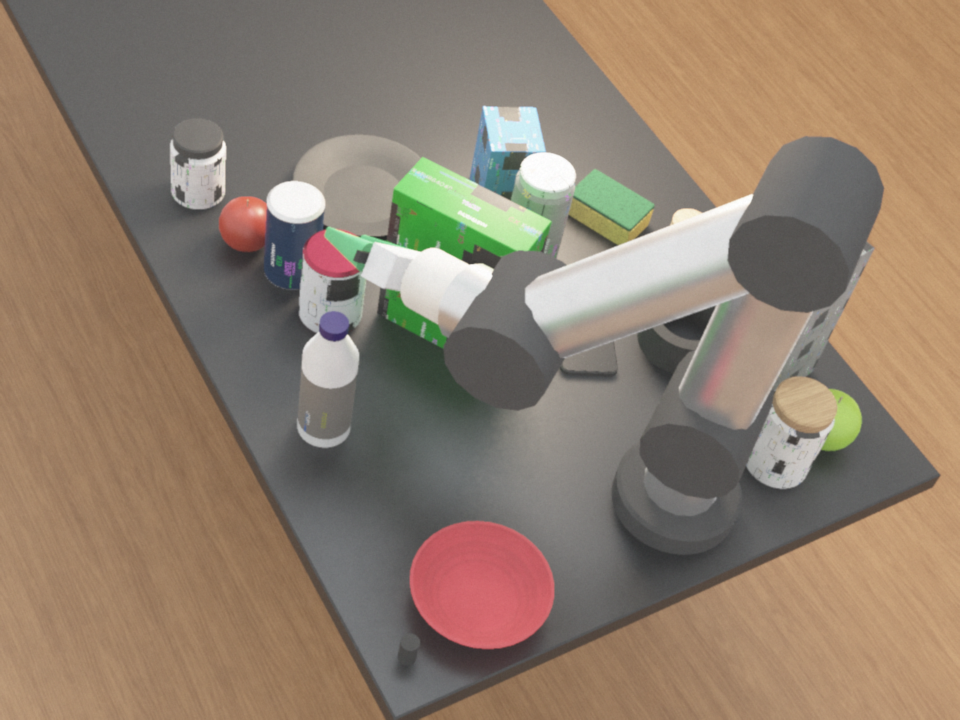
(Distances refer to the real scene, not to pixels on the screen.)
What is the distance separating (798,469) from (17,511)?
3.988ft

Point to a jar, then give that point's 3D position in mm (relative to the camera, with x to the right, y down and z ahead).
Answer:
(793, 432), at (338, 78, 1606)

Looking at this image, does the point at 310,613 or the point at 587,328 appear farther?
the point at 310,613

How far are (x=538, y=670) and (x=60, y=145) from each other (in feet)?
4.353

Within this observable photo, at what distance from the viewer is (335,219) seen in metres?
1.838

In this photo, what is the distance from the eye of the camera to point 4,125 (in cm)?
275.8

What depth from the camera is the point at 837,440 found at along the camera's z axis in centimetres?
169.0

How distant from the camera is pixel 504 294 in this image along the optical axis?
140.7 cm

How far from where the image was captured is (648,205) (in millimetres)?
1894

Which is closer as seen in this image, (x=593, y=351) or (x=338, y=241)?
(x=338, y=241)

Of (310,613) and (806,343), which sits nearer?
(806,343)

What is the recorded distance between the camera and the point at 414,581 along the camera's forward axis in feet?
4.959

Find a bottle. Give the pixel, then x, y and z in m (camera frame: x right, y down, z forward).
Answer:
(328,383), at (-0.157, 0.024, 1.546)

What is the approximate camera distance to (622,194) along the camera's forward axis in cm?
190.0

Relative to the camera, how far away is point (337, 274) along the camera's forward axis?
5.415ft

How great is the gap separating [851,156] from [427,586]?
23.78 inches

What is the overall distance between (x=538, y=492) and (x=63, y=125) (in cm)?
153.4

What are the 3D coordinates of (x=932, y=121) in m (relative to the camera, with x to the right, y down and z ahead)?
(0.956, -0.504, 3.149)

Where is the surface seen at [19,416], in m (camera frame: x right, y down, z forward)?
(-0.729, 0.089, 2.360)
